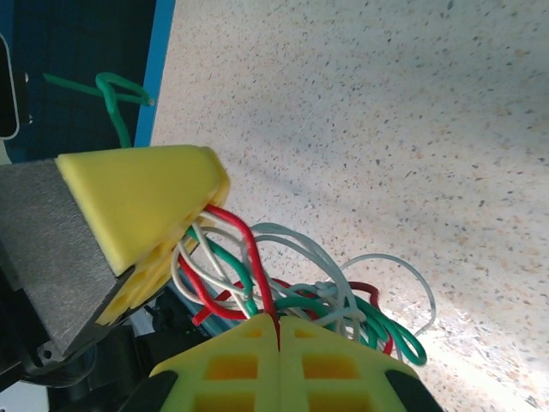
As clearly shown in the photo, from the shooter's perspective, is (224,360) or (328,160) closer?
(224,360)

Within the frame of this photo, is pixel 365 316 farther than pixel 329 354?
Yes

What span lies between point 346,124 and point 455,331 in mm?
161

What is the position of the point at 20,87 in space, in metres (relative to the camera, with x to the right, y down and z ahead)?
(-0.106, -0.051, 0.138)

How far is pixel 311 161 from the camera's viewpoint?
28.4 centimetres

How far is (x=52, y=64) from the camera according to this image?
474mm

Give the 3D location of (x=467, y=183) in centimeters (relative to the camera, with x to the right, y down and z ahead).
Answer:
(11.4, -1.6, 19.8)

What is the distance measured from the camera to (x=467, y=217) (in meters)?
0.20

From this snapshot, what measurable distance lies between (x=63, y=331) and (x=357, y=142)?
21.7cm

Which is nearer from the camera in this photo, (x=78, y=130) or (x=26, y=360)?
(x=26, y=360)

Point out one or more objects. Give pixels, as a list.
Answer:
- red cable [256, 264]

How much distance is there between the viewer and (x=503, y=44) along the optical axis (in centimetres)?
18.6

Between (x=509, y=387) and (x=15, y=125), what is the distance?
0.895 ft

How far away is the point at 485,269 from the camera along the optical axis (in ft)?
0.62

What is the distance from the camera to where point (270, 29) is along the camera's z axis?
0.32 m

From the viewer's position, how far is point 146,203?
8.9cm

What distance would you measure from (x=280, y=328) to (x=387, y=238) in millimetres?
171

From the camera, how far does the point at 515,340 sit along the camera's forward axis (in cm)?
18.0
